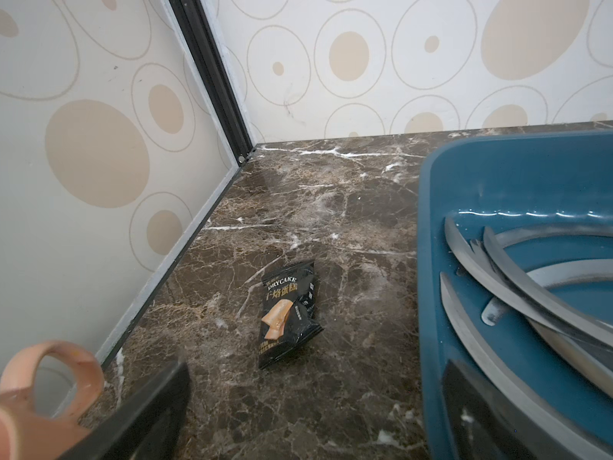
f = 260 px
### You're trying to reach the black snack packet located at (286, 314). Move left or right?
Aligning the TCP with the black snack packet located at (286, 314) requires a shift to the left.

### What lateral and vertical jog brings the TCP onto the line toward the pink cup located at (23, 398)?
The end effector points straight at the pink cup located at (23, 398) after shifting 13.8 cm left and 3.3 cm down.

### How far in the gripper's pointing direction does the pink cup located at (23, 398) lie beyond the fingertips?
Along the gripper's pointing direction, the pink cup located at (23, 398) lies ahead of the fingertips by 1.2 cm.

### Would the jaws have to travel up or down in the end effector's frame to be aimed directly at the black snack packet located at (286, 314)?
In the gripper's frame, the vertical direction toward the black snack packet located at (286, 314) is down.

